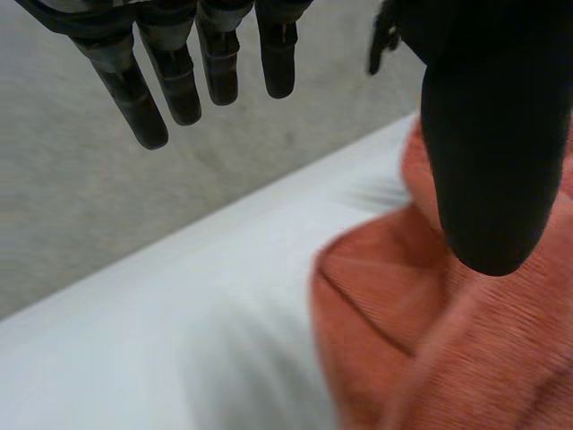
the camera and the spot at (201, 256) more than 30 centimeters apart? Reply YES or NO.
YES
At what distance from the camera does the spot at (188, 198) appear (centimetres)?
Approximately 69.8 centimeters.
If I'm looking through this camera, how far away is the spot at (284, 290) (centimetres)?
It's about 34.8 centimeters away.
